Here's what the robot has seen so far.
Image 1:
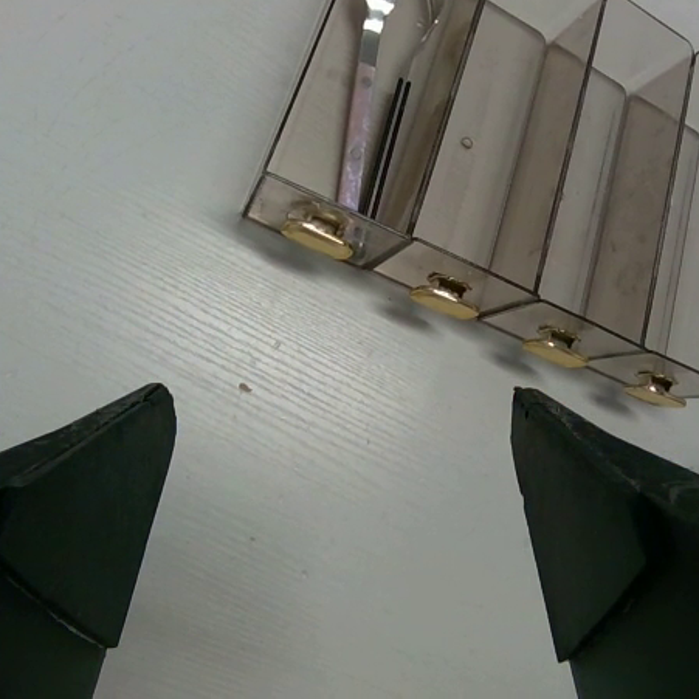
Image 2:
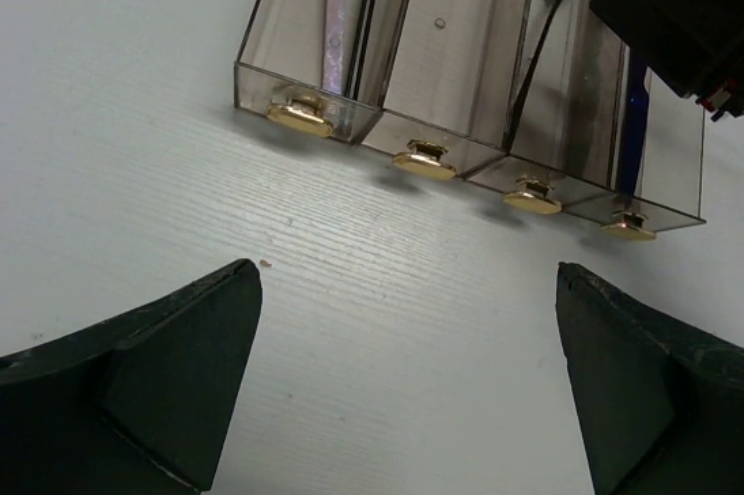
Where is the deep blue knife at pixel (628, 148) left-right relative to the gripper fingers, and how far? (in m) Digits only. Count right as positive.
0.170

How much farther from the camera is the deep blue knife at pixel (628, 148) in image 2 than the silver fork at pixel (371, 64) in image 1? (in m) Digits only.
0.063

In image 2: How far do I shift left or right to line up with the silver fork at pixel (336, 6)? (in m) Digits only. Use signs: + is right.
-0.055

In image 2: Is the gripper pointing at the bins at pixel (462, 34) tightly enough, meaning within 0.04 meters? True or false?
False.

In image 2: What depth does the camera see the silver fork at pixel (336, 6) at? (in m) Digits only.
0.353

